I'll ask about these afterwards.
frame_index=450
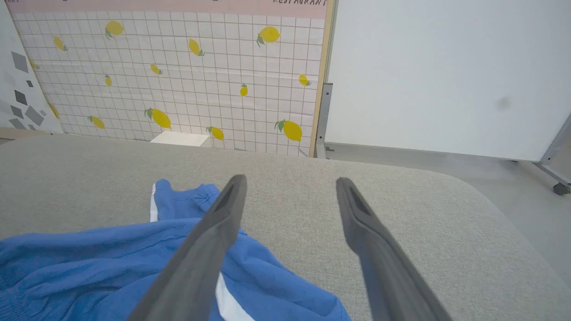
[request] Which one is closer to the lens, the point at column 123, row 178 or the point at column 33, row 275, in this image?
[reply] Looking at the point at column 123, row 178 and the point at column 33, row 275, the camera sits closer to the point at column 33, row 275.
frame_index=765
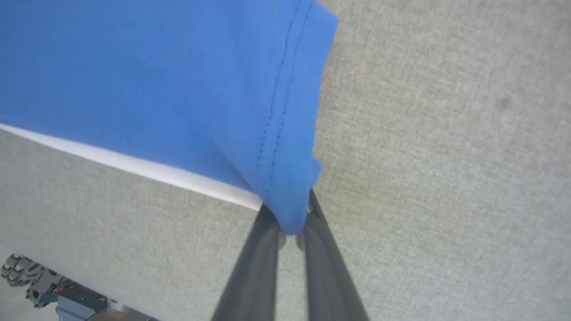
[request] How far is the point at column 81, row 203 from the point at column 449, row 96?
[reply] A string stretched from the point at column 81, row 203 to the point at column 449, row 96 would measure 244 millimeters.
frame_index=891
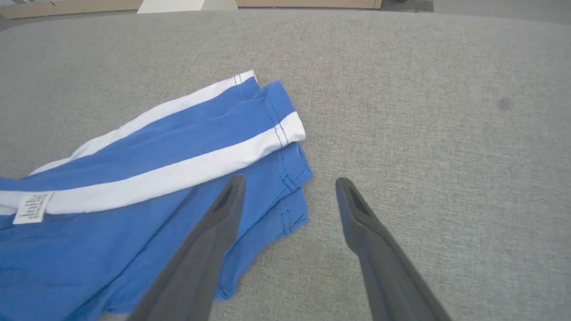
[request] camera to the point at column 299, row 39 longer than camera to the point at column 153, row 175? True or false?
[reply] True
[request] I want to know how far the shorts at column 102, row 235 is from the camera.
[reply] From the viewpoint of this photo, the shorts at column 102, row 235 are 158 millimeters away.
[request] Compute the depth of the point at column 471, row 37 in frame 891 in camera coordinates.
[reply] The point at column 471, row 37 in frame 891 appears at a camera distance of 215 millimeters.
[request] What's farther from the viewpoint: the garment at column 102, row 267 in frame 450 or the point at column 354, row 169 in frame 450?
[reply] Between the garment at column 102, row 267 in frame 450 and the point at column 354, row 169 in frame 450, the greater distance from the camera belongs to the point at column 354, row 169 in frame 450.
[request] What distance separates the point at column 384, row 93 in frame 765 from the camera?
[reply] The camera's distance to the point at column 384, row 93 in frame 765 comes out to 119 millimeters.
